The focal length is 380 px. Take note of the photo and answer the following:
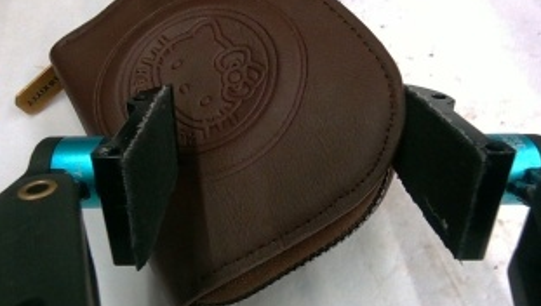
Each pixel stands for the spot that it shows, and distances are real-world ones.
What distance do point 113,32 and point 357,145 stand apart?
0.08 metres

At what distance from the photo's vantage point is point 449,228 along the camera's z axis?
8.1cm

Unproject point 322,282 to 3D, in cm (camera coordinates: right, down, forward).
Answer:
(1.6, 3.9, 11.8)

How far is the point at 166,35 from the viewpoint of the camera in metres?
0.10

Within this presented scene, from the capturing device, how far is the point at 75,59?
11.3cm

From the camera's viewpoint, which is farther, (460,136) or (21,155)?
(21,155)

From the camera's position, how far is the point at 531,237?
0.07 meters

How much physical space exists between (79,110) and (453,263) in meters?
0.12

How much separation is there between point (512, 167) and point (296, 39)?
57 mm

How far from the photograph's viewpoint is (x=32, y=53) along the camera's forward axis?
0.15 meters

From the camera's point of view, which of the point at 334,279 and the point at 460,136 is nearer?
the point at 460,136

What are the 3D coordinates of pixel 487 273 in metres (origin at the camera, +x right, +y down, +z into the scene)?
(0.069, 0.038, 0.124)

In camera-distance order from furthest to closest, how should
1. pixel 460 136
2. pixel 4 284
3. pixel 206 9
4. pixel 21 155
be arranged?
pixel 21 155 > pixel 206 9 > pixel 460 136 > pixel 4 284

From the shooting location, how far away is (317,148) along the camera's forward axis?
8.8cm

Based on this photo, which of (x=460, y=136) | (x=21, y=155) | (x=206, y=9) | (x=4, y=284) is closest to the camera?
(x=4, y=284)

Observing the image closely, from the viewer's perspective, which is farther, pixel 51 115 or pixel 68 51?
pixel 51 115

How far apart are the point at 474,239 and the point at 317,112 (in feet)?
0.14

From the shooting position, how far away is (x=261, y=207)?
3.38 inches

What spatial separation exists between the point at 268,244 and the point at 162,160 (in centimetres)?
3.0

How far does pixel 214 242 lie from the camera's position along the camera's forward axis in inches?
3.35

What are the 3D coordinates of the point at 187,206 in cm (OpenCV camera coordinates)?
(-2.0, 1.2, 8.9)

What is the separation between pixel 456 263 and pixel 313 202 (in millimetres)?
69

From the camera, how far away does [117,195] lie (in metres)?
0.07
